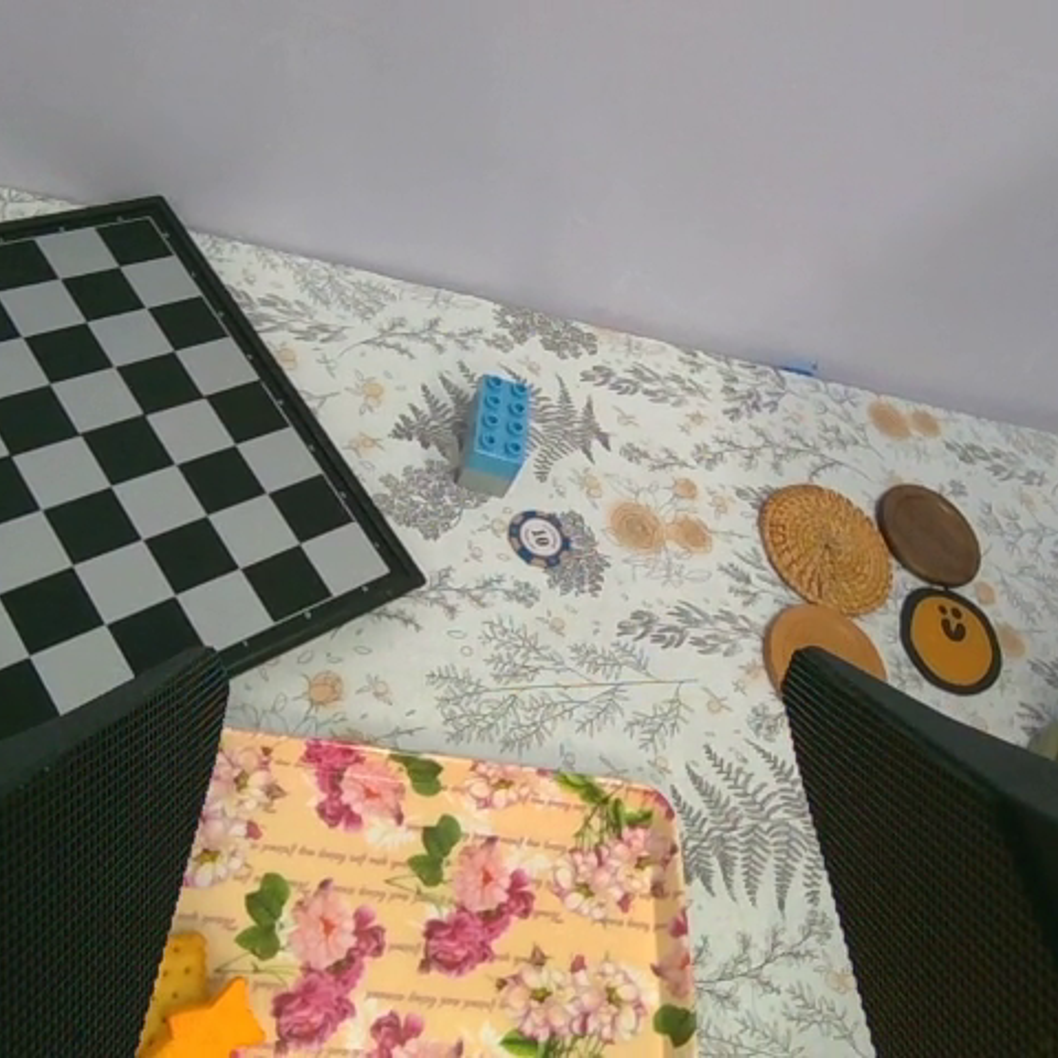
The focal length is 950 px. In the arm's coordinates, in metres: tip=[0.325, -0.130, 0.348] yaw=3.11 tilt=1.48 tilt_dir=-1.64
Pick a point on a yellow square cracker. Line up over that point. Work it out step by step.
Yellow square cracker: pixel (184, 997)
Going straight down, the gripper lands at: (248, 993)
Gap right in the picture ≈ -0.027 m
Gap up in the picture ≈ -0.004 m
Picture right, in the arm's axes = (cos(yaw), sin(yaw)) = (cos(3.11), sin(3.11)) = (-1.000, 0.032)
Picture up, in the arm's axes = (-sin(yaw), cos(yaw)) = (-0.032, -1.000)
Move = gap right × picture right + gap up × picture up = -0.027 × (-1.000, 0.032) + (-0.004) × (-0.032, -1.000) = (0.027, 0.003) m
New position = tip + move = (0.325, -0.130) + (0.027, 0.003) = (0.352, -0.127) m
Length of the move = √(0.027² + 0.003²) = 0.027 m
Already lined up (within 0.02 m)? 0.027 ≥ 0.02, so no
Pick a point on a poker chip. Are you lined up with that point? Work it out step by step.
Poker chip: pixel (534, 534)
Going straight down, the gripper lands at: (248, 993)
Gap right in the picture ≈ 0.133 m
Gap up in the picture ≈ 0.270 m
Picture right, in the arm's axes = (cos(yaw), sin(yaw)) = (cos(3.11), sin(3.11)) = (-1.000, 0.032)
Picture up, in the arm's axes = (-sin(yaw), cos(yaw)) = (-0.032, -1.000)
Move = gap right × picture right + gap up × picture up = 0.133 × (-1.000, 0.032) + 0.270 × (-0.032, -1.000) = (-0.142, -0.266) m
New position = tip + move = (0.325, -0.130) + (-0.142, -0.266) = (0.183, -0.396) m
Length of the move = √((-0.142)² + (-0.266)²) = 0.302 m
Lined up (within 0.02 m)? 0.302 ≥ 0.02, so no
